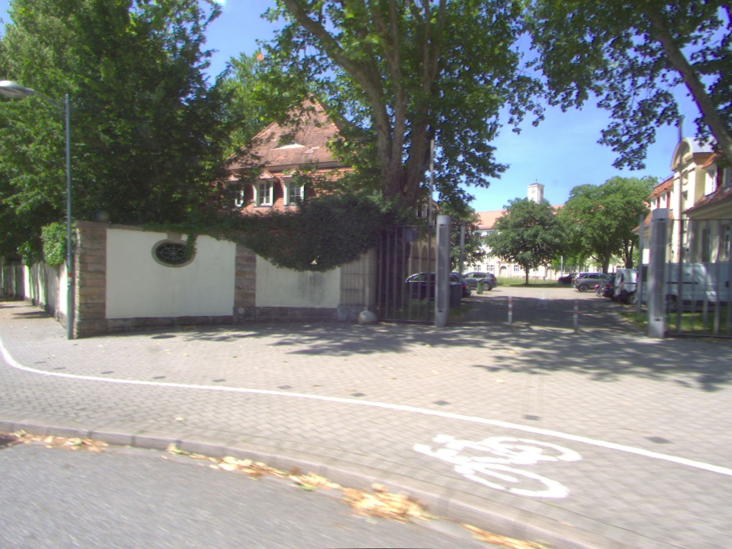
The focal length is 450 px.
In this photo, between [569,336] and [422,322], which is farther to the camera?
[422,322]

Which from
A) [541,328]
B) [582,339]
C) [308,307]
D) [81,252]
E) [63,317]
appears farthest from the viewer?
[63,317]

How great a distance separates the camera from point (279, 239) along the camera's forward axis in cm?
1359

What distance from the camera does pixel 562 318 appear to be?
51.1ft

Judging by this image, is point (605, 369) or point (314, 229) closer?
point (605, 369)

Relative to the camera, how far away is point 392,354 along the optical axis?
8.34 m

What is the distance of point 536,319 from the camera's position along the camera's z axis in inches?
601

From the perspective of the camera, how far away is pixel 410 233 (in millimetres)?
13105

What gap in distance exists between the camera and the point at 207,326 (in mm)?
13096

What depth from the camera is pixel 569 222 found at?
181 feet

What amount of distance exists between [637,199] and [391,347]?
53.9 meters

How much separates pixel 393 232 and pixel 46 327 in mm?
10767

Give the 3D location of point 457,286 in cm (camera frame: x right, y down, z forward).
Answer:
(367, 44, 1789)

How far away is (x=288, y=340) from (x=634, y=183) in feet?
192

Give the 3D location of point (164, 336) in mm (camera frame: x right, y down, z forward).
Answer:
(-4967, 1474, 11236)

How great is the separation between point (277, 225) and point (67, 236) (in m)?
6.43

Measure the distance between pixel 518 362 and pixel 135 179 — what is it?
12498 millimetres

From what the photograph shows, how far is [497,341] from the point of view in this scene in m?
9.90

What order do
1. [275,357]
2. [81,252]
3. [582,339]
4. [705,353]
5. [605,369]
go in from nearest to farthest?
[605,369], [275,357], [705,353], [582,339], [81,252]

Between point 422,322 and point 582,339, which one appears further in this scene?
point 422,322

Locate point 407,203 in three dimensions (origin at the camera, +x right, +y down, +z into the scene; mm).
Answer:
(1272, -2056, 13552)

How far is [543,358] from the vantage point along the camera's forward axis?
26.0ft

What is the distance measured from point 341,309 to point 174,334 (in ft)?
14.9
